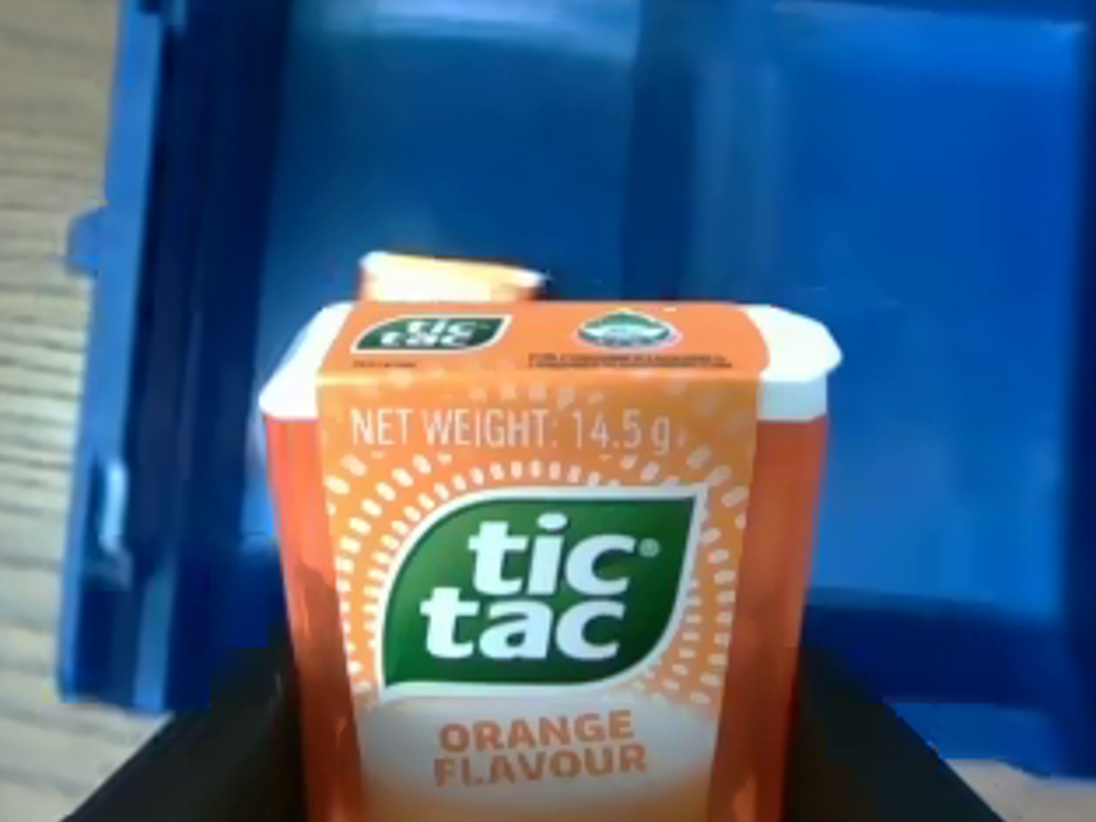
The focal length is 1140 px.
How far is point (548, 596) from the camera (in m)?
0.074
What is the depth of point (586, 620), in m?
0.075
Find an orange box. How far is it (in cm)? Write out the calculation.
Position in the image: (540, 459)
Edge pixels: (288, 599), (803, 599)
Span in pixels = 803 − 288 = 515 px
Real span ≈ 3.4 cm
Depth = focal length × real span ÷ span in pixels = 1140 × 3.4 ÷ 515 = 7.5 cm
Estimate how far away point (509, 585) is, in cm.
7.4
